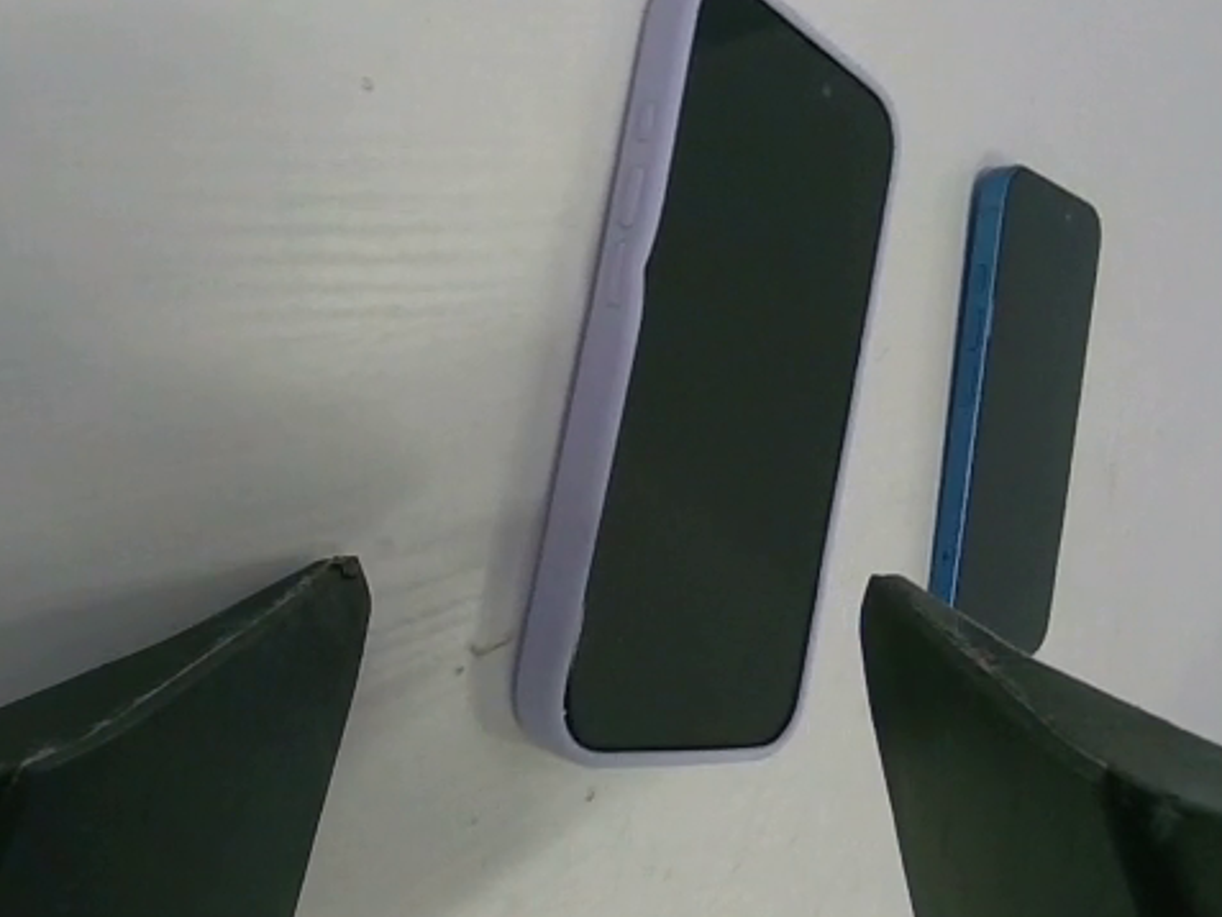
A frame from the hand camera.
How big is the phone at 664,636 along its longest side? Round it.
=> Estimated 0.15 m.
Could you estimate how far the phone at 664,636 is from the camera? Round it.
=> Roughly 0.19 m.
